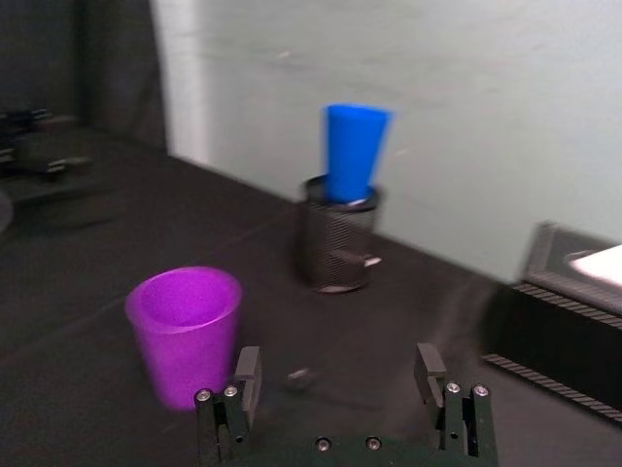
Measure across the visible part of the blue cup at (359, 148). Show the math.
True size ≈ 9.5 cm
Opposite edges: (359, 105), (359, 199)
Size in the image = 199 - 105 = 94 px
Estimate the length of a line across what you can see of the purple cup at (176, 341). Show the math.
True size ≈ 6.0 cm
Opposite edges: (143, 354), (236, 318)
Size in the image = sqrt((236 - 143)^2 + (354 - 318)^2) = 100 px
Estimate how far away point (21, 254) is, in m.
0.40
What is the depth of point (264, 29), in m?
0.85
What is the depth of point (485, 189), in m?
0.68
